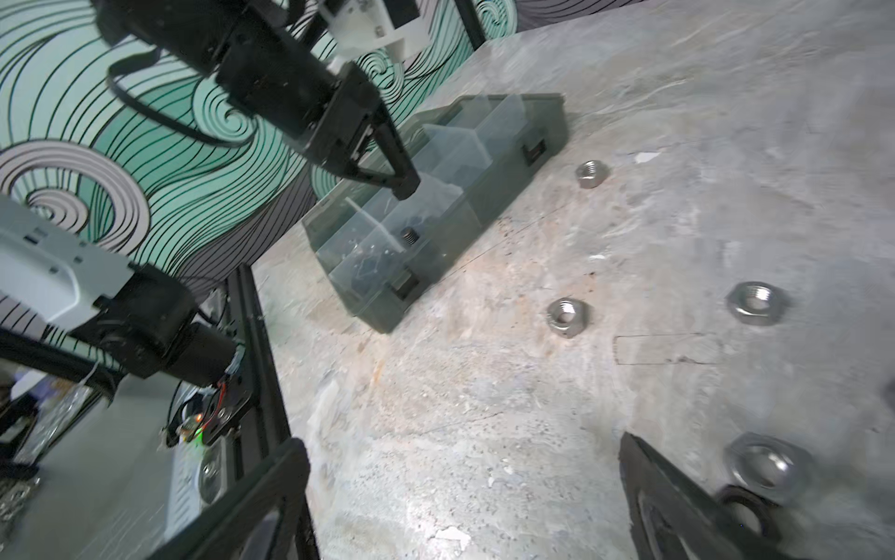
Operator: What side-to-side motion aligns the claw with the silver nut @ (567,311)? No need to be exact. Reply in plain English.
Robot: 3 in to the right to line up with the silver nut @ (567,311).
Operator: What distance lies between the grey-green organizer box @ (480,144) and the tips of the gripper? No need to be exact. Answer in a sentence.
Robot: The fingertips are 13 in from the grey-green organizer box @ (480,144).
Operator: how far do the fingers have to go forward to get to the silver nut @ (567,311)
No need to be exact. Tell me briefly.
Robot: Approx. 5 in.
